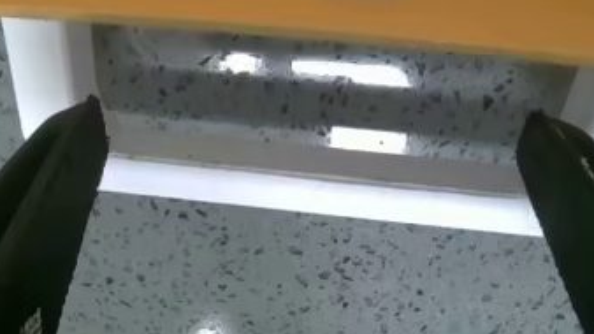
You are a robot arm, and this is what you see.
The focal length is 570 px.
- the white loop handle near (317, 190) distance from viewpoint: 5.6in
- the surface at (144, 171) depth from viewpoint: 5.6in
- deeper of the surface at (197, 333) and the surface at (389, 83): the surface at (197, 333)
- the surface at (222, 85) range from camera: 6.4in
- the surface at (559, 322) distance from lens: 8.0in
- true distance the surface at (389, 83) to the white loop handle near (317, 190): 1.6in
